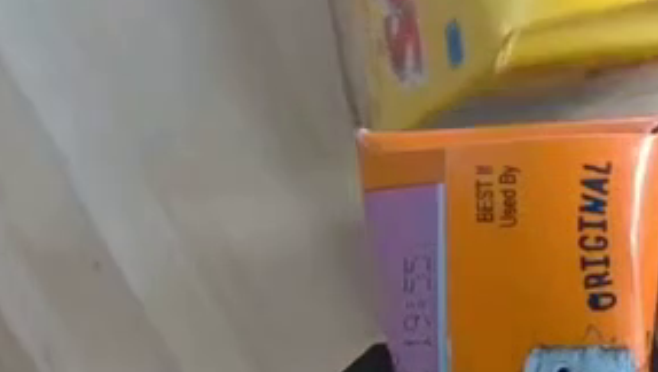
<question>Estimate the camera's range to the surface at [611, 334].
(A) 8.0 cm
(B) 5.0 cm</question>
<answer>A</answer>
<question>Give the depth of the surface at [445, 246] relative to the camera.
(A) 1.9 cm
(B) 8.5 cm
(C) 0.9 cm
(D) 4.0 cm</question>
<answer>B</answer>
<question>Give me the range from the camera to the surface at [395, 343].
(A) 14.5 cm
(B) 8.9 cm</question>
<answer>B</answer>
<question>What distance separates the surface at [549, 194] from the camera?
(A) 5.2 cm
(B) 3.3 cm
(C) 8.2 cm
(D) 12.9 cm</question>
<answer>C</answer>
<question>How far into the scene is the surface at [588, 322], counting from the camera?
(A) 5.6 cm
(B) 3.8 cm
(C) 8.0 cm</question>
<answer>C</answer>
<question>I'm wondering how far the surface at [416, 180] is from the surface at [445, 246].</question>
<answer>0.9 cm</answer>
